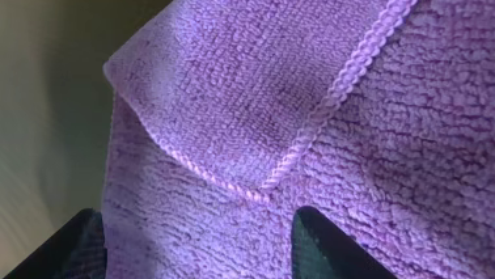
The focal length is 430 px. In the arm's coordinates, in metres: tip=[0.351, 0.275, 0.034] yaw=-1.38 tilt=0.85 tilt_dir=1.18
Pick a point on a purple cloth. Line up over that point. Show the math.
Purple cloth: at (448, 153)
Where the gripper would land: (294, 201)
Error right in the picture ≈ 0.040 m
Error up in the picture ≈ 0.019 m
Picture right, in the arm's axes = (cos(yaw), sin(yaw)) = (cos(-1.38), sin(-1.38)) = (0.190, -0.982)
Picture up, in the arm's axes = (-sin(yaw), cos(yaw)) = (0.982, 0.190)
Move = error right × picture right + error up × picture up = 0.040 × (0.190, -0.982) + 0.019 × (0.982, 0.190) = (0.026, -0.036) m
New position = tip + move = (0.351, 0.275) + (0.026, -0.036) = (0.377, 0.239) m
Length of the move = √(0.026² + (-0.036)²) = 0.044 m
Already lined up (within 0.02 m)? 0.044 ≥ 0.02, so no
